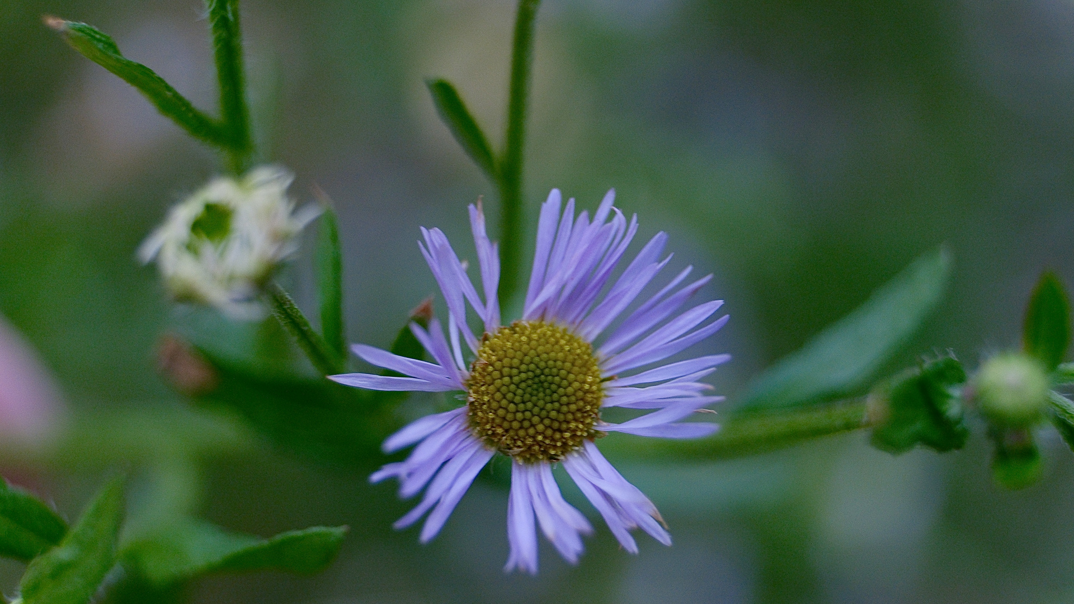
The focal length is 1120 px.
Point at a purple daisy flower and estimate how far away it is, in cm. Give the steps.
Pixel: (550, 380)
Opposite edges: (424, 541), (659, 234)
Span in pixels = √((659 − 424)² + (541 − 234)²) = 387 px
Actual span ≈ 2.1 cm
Depth = focal length × actual span / span in pixels = 1120 × 2.1 / 387 = 6.1 cm
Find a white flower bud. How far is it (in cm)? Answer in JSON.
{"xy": [229, 241], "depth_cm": 6.5}
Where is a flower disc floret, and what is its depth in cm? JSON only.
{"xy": [535, 391], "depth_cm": 6.3}
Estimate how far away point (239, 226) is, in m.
0.065
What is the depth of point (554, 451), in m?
0.062
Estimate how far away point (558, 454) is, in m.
0.062
